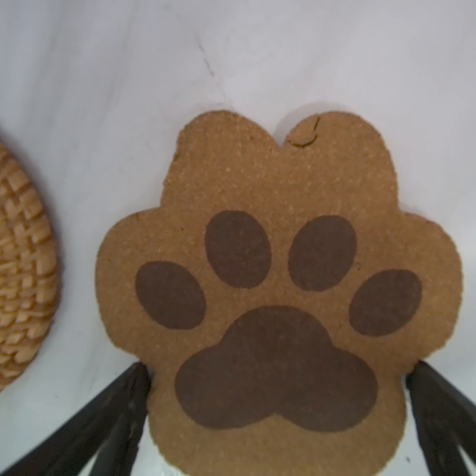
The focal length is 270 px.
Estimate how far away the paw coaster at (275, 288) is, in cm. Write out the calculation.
Real span ~ 11.4 cm
Opposite edges: (96, 293), (461, 293)
Span in the image = 461 - 96 = 365 px
Depth = focal length * real span / span in the image = 270 * 11.4 / 365 = 8.4 cm
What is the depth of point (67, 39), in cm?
8.1
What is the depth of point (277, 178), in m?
0.079
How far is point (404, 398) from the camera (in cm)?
8.7
